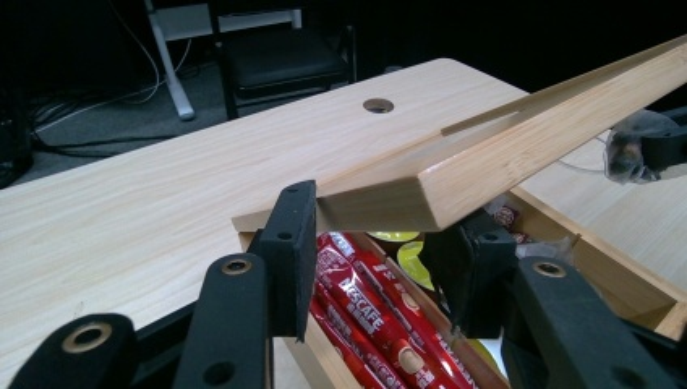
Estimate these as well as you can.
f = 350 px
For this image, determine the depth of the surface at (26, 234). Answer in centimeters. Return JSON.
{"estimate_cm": 35.6}
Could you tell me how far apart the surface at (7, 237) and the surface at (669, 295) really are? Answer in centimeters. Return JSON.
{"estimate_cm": 57.2}
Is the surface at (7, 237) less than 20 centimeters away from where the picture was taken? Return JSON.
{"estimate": false}
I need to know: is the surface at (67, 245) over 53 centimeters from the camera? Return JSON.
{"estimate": false}
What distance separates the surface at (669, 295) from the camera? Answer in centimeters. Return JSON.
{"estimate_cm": 23.5}
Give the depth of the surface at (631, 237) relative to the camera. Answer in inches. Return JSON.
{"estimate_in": 14.6}
